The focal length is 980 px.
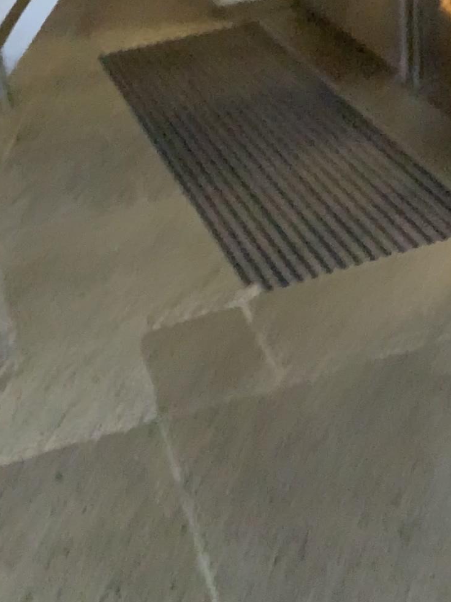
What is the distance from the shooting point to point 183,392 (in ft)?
6.70

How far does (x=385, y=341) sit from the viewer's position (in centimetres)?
210

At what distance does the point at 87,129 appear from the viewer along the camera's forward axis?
10.2 feet

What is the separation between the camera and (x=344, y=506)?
68.8 inches

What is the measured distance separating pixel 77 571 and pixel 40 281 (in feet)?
2.93

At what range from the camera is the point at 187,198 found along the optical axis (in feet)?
8.76

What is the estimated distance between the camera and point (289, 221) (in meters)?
2.52

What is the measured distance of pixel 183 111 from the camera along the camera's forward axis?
10.3ft

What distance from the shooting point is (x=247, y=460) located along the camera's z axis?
186cm

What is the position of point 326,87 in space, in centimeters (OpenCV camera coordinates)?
(33, -70, 320)

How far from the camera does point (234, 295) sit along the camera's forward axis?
2.29 m

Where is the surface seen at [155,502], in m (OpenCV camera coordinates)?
(-0.12, 0.36, 1.81)

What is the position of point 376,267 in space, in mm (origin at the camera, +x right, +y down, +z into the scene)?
(356, -79, 2311)

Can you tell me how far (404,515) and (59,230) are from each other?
129 cm
